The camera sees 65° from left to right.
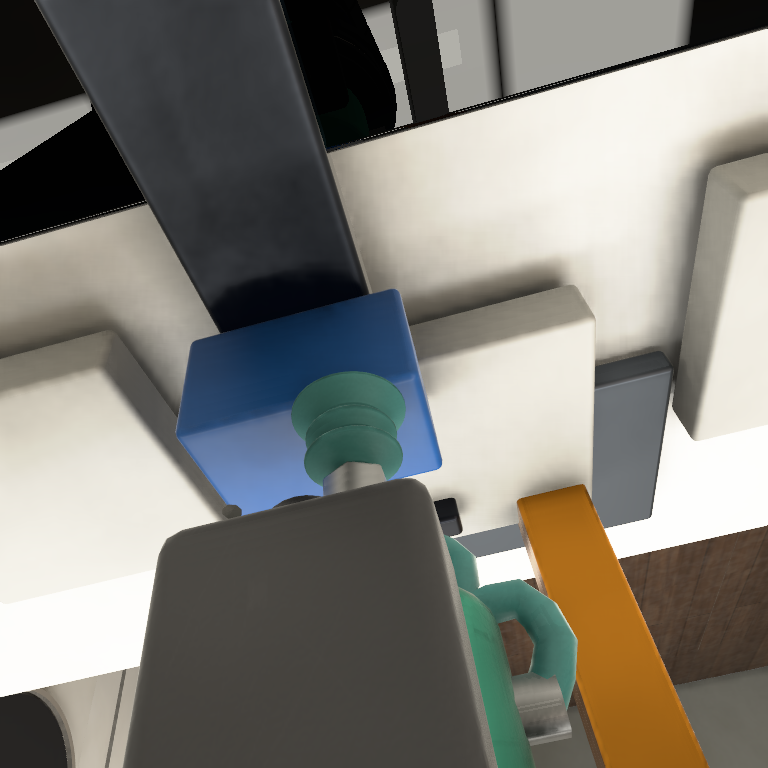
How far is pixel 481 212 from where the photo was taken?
15.5cm

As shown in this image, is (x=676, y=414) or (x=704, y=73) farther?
(x=676, y=414)

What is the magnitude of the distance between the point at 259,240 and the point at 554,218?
77 millimetres

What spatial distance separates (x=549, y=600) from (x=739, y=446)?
188 millimetres

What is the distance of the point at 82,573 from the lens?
207 mm

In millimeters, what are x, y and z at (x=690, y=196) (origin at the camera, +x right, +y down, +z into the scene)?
(80, -49, 159)

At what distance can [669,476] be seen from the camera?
24.9 centimetres

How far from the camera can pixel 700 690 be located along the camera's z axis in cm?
332.6

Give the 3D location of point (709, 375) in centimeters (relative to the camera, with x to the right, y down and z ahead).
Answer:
(9.5, -0.2, 17.6)

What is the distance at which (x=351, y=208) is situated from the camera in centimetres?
15.0

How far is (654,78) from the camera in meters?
0.137

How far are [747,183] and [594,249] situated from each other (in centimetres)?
3.9

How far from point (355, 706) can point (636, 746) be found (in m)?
0.136

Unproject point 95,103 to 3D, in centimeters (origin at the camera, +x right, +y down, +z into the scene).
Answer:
(-5.4, -5.3, 11.4)

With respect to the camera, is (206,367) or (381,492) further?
(206,367)

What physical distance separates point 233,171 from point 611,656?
0.516 ft

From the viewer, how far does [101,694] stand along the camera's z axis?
75.53 inches

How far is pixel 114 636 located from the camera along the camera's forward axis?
0.286m

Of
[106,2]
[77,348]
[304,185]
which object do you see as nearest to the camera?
[106,2]

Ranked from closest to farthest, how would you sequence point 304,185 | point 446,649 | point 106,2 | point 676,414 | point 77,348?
point 446,649 → point 106,2 → point 304,185 → point 77,348 → point 676,414

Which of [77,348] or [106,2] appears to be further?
[77,348]

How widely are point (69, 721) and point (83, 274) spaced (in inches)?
80.23

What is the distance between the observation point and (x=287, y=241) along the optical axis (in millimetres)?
138
